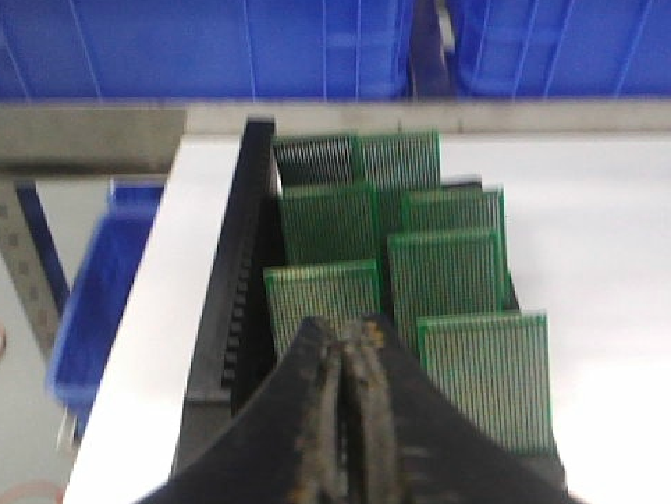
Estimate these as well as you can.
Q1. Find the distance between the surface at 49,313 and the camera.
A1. Around 990 millimetres.

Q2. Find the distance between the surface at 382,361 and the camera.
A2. Around 103 millimetres.

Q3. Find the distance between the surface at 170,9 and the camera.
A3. Around 546 millimetres.

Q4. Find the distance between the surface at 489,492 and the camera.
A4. Around 68 millimetres.

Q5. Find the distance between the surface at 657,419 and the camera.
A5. Around 402 millimetres.

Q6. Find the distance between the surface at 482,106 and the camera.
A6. Around 618 millimetres.

